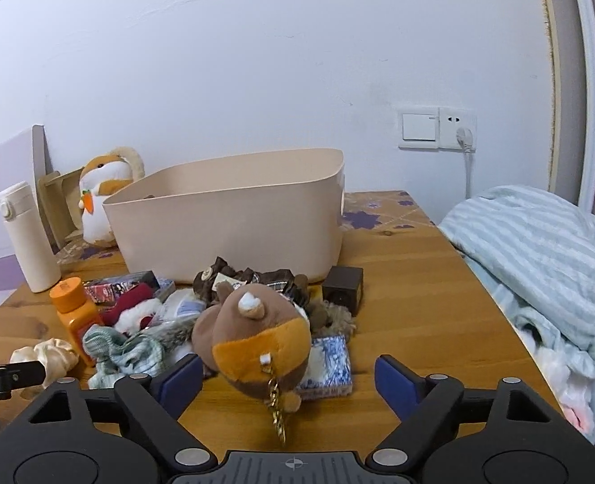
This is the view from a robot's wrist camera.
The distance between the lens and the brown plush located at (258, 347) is 5.7 in.
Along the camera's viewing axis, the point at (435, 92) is 22.8 in out.
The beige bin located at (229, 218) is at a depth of 12.0 in.
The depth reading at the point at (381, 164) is 25.5 in.
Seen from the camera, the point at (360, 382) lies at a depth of 9.2 in.
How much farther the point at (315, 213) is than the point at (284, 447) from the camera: 4.7 in.
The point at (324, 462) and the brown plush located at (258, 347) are 3.8 in apart.
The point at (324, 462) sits 2.0 in from the camera.
